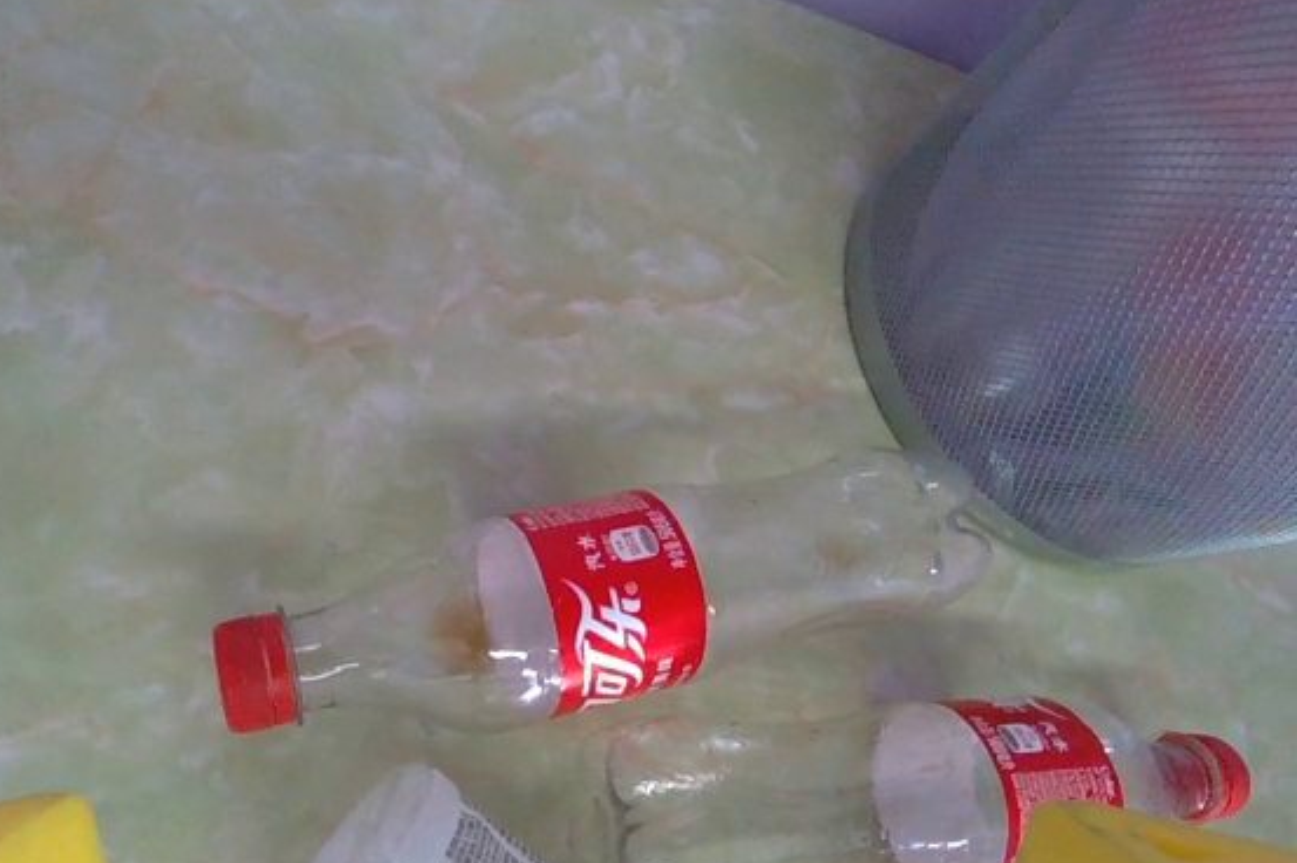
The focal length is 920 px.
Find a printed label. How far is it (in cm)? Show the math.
Location: (618, 559)
Opposite edges: (596, 501), (640, 693)
Size in pixels = sqrt((640 - 596)^2 + (693 - 501)^2) = 197 px
Physical size ≈ 5.5 cm
Depth = focal length * physical size / size in pixels = 920 * 5.5 / 197 = 25.7 cm
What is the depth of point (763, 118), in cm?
39.7
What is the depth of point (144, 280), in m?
0.29
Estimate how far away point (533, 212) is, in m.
0.35
